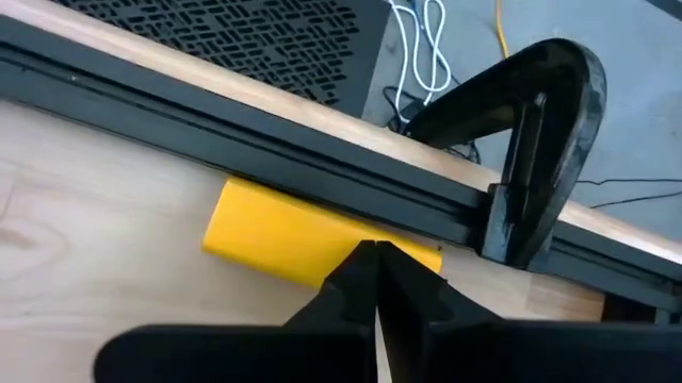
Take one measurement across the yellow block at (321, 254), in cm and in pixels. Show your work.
Physical size ≈ 2.4 cm
Edges: (310, 286), (336, 212)
Size in pixels = √((336 - 310)² + (286 - 212)²) = 78 px
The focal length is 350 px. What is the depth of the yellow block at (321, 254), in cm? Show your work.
Distance = focal length × physical size / size in pixels = 350 × 2.4 / 78 = 10.8 cm
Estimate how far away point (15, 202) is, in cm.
9.7
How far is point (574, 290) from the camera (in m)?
0.145
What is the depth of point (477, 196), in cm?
11.4
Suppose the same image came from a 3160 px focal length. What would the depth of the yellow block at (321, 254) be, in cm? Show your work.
Distance = focal length × physical size / size in pixels = 3160 × 2.4 / 78 = 97.2 cm
